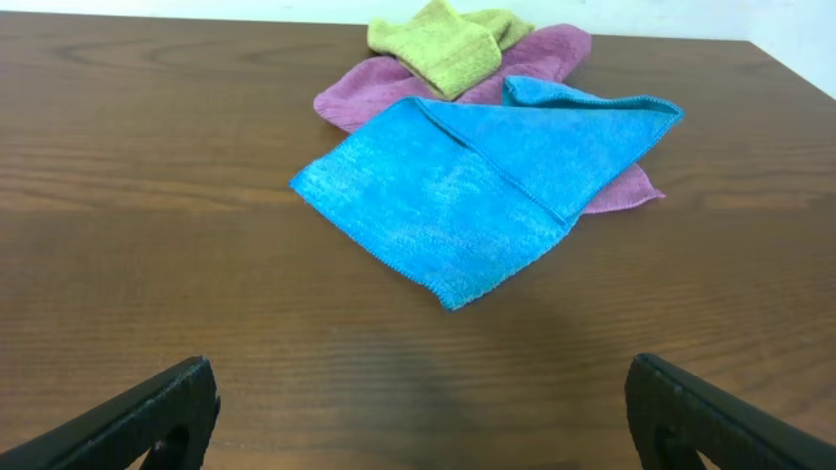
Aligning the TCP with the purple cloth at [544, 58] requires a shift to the right.
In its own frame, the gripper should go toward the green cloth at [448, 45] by 3.1 cm to the right and 6.7 cm up.
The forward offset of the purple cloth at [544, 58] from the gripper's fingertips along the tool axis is 40.2 cm.
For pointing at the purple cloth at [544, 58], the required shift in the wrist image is up.
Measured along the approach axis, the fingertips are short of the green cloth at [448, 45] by 37.5 cm.
